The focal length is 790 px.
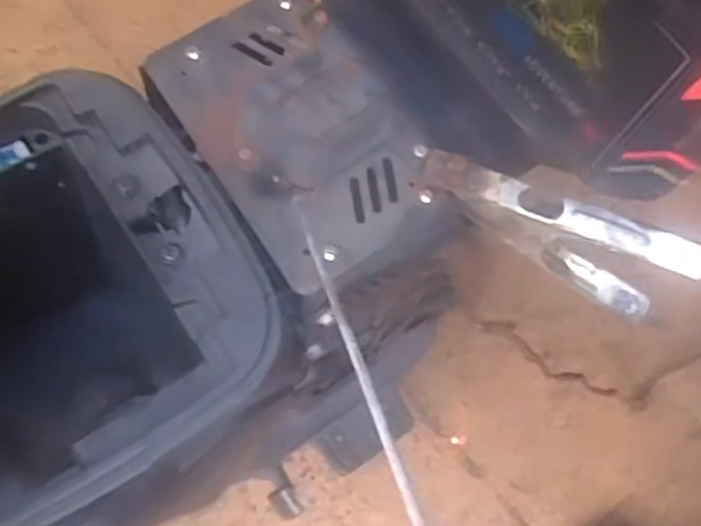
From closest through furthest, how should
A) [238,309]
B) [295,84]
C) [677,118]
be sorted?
[677,118], [238,309], [295,84]

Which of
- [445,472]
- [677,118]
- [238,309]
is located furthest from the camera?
[445,472]

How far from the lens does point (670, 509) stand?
1.085m

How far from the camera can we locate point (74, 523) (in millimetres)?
485

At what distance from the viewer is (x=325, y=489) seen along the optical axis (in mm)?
1066

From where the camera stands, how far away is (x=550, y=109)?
49.4 centimetres

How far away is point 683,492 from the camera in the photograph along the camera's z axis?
109.4cm

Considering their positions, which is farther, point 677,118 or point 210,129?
point 210,129

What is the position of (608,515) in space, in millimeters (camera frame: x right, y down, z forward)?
(356, 349, 1082)

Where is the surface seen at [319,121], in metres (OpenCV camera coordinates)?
(-0.022, -0.101, 0.564)

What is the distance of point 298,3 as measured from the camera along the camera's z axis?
1.963 ft

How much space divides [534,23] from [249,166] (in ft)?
0.701

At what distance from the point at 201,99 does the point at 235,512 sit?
67.6 cm

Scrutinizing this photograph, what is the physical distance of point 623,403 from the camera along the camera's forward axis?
113.1 centimetres

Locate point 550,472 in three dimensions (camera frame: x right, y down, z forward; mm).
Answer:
(281, 295, 1103)

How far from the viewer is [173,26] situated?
58.01 inches

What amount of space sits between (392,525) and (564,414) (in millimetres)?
296

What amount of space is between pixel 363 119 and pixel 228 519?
2.260ft

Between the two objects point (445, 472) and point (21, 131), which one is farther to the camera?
point (445, 472)

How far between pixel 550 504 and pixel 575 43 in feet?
2.637

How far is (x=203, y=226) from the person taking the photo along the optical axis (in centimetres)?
52.9

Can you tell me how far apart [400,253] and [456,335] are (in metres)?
0.609

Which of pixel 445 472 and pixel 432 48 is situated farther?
pixel 445 472
